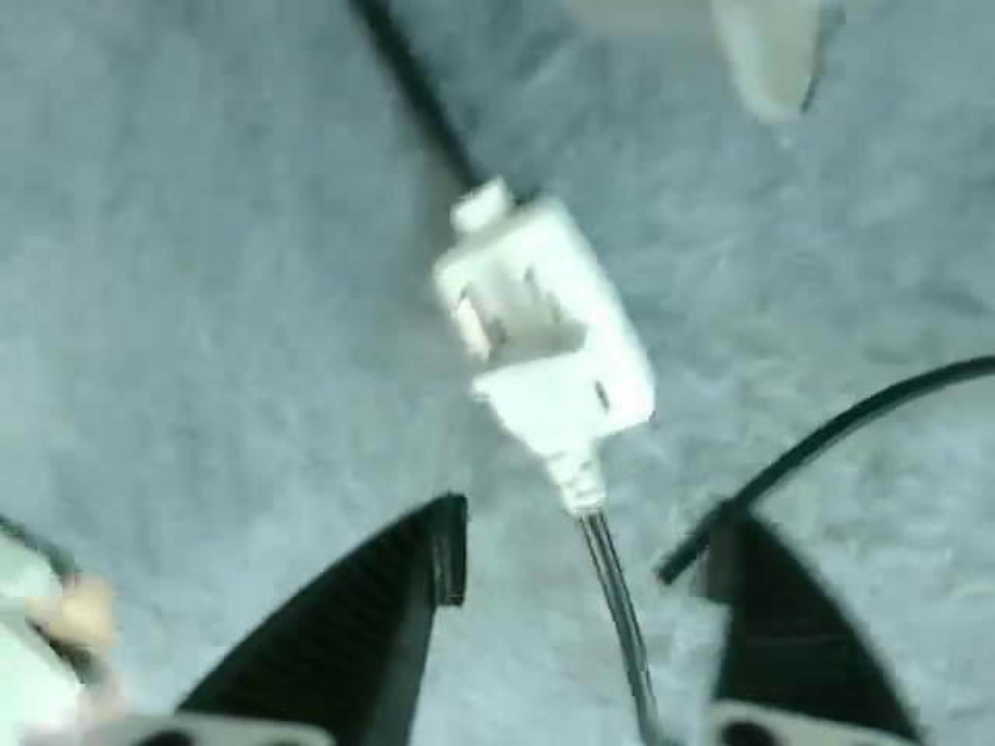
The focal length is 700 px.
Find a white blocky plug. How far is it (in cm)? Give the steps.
Pixel: (544, 334)
Edges: (463, 197), (601, 441)
Apparent size = √((601 − 463)² + (441 − 197)²) = 280 px
Physical size ≈ 5.7 cm
Depth = focal length × physical size ÷ apparent size = 700 × 5.7 ÷ 280 = 14.2 cm
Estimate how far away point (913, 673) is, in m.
0.193
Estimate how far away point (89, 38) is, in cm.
14.3
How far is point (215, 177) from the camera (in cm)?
15.4
